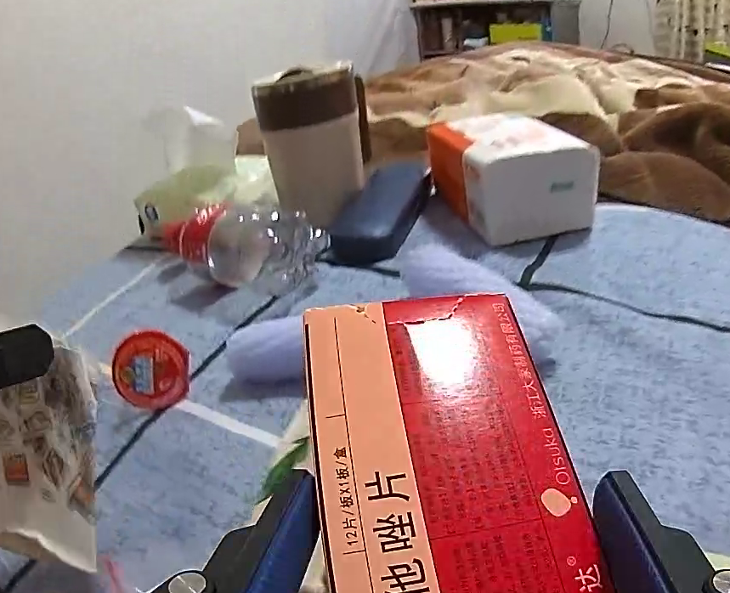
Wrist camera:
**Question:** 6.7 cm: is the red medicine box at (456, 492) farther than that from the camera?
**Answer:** Yes

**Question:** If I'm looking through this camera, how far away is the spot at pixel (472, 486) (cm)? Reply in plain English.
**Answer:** The spot at pixel (472, 486) lies at roughly 10.3 cm from the camera.

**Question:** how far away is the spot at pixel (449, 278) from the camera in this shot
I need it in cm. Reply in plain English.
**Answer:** Seen from the camera, the spot at pixel (449, 278) lies at a depth of 28.4 cm.

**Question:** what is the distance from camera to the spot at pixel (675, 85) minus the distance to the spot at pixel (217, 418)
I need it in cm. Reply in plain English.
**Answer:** The difference in camera distance, the spot at pixel (675, 85) minus the spot at pixel (217, 418), is 66.3 cm.

